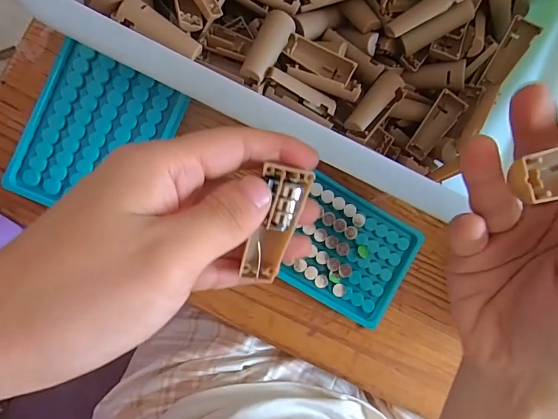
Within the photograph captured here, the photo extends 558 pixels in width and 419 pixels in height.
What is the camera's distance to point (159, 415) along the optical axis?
1.088 ft

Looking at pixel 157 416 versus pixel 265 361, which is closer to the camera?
pixel 157 416

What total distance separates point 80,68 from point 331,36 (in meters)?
0.186

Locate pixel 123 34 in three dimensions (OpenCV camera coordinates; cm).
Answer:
(-8.5, -9.5, 21.7)

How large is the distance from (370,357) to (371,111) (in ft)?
0.718

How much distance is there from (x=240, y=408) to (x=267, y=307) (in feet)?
0.272

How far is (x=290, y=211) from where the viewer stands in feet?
0.516

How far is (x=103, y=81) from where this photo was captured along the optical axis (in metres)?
0.302

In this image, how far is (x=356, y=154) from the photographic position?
0.237 meters

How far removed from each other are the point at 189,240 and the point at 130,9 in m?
0.179

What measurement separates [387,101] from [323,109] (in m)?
0.045

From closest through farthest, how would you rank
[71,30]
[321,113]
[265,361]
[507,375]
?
[507,375] < [71,30] < [321,113] < [265,361]

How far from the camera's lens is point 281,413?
330 mm

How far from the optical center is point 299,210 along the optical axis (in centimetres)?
16.2

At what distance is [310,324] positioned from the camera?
356mm

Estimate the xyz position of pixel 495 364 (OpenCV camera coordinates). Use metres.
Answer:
(0.101, 0.072, 0.186)

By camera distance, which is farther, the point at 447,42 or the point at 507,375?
the point at 447,42

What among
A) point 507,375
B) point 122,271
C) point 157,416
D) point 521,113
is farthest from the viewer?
point 157,416

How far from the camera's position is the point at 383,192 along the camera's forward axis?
0.234 meters

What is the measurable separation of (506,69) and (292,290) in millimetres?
240

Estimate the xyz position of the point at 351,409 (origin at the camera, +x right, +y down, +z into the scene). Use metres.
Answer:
(0.065, 0.177, 0.355)

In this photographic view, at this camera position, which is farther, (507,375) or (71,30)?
(71,30)

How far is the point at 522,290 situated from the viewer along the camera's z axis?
170mm
